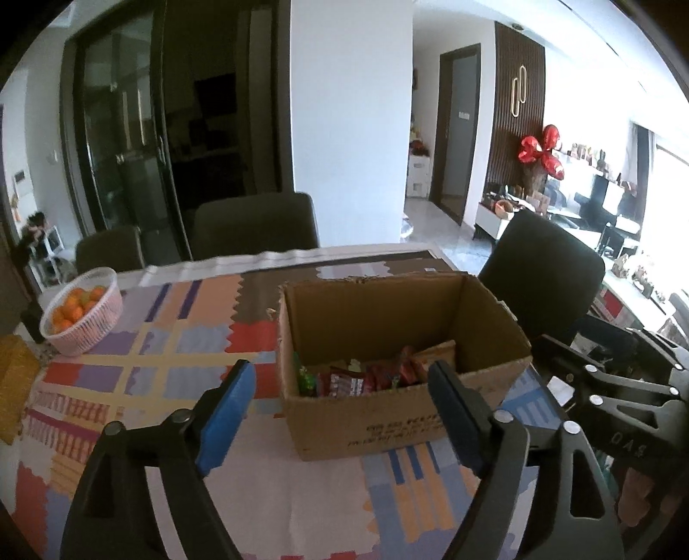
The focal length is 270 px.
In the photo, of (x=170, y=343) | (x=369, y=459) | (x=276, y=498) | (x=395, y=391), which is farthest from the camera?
(x=170, y=343)

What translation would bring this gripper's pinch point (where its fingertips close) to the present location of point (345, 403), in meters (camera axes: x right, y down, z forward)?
(0.003, 0.043, 0.045)

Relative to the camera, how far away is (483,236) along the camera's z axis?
7.538 ft

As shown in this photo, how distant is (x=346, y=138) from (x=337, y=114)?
0.447ft

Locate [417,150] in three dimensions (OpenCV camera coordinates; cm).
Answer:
(103.8, -193.5, 311.9)

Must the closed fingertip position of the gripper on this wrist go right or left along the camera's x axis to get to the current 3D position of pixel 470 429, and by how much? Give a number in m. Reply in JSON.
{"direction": "right", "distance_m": 0.044}

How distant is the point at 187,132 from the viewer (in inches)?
46.58

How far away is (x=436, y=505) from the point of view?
20.9 cm

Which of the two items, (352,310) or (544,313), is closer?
(352,310)

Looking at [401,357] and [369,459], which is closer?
[369,459]

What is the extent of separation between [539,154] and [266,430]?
2.810m

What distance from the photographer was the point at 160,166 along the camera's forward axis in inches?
43.91

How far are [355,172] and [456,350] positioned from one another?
3.773 ft

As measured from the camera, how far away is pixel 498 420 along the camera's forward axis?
70 mm

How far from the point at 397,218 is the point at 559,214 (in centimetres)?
248.2

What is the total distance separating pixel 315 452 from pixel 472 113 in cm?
348.0

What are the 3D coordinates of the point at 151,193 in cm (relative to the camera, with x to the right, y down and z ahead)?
(-115.8, -60.6, 122.3)

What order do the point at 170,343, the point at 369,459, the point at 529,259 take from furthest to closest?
1. the point at 529,259
2. the point at 170,343
3. the point at 369,459

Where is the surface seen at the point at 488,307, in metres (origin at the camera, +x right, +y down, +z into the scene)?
(0.169, 0.017, 0.270)

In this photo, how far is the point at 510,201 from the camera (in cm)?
189.5

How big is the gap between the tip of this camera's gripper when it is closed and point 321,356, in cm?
23.0

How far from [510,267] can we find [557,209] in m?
2.874

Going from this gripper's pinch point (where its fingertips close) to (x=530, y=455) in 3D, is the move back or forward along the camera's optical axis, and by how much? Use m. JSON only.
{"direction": "back", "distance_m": 0.072}

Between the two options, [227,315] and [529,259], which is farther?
[529,259]

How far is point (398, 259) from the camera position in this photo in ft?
2.040

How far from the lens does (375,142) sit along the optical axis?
1167mm

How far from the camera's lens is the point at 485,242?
7.841 feet
